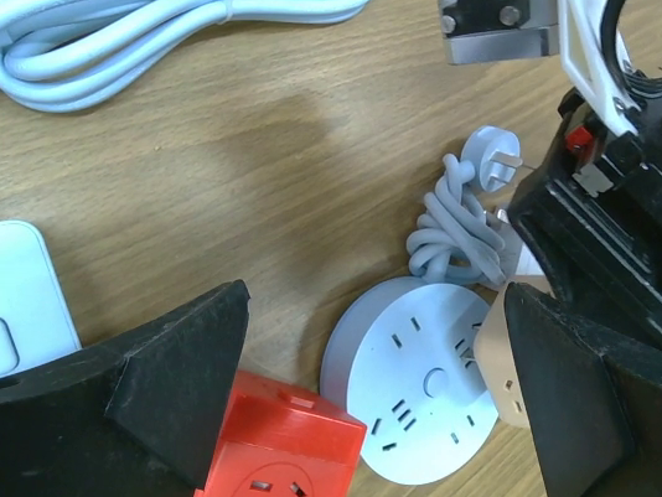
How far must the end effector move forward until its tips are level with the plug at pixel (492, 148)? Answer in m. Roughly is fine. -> About 0.12 meters, forward only.
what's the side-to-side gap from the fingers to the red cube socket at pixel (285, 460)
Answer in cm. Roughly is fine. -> My estimate is 3 centimeters left.
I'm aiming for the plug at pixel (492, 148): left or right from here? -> The plug at pixel (492, 148)? right.
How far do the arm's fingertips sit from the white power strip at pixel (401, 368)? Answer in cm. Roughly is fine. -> Something like 9 centimeters.
